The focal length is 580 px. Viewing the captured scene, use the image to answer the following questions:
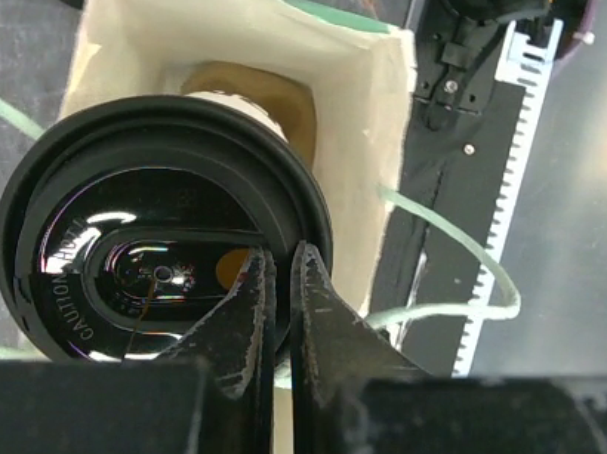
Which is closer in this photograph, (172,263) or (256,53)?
(172,263)

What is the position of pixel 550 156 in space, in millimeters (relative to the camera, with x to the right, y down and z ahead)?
(209, -61, 491)

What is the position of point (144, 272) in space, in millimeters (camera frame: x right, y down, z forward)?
(-40, 11, 147)

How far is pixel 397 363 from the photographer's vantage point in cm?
8.0

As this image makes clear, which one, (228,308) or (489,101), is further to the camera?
(489,101)

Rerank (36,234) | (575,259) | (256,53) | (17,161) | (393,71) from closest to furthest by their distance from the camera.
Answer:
(36,234) → (393,71) → (256,53) → (17,161) → (575,259)

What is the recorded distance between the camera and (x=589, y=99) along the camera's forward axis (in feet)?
1.603

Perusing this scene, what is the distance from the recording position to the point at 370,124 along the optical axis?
239 mm

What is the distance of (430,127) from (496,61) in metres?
0.079

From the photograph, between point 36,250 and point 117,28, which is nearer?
point 36,250

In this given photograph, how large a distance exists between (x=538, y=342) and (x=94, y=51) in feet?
1.457

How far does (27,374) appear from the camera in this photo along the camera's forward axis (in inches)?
1.35

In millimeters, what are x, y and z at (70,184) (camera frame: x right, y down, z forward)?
(-55, -10, 135)

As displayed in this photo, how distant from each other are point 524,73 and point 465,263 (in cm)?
16.7

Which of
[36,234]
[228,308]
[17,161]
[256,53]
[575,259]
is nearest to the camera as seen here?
[228,308]

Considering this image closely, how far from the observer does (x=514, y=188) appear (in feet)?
1.604

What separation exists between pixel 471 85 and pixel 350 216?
263 millimetres

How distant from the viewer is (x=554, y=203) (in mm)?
496

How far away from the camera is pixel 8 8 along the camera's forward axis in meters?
0.433

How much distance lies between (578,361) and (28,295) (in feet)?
1.618

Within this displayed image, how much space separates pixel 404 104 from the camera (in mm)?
217

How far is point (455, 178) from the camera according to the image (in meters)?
0.482

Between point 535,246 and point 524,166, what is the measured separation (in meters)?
0.069
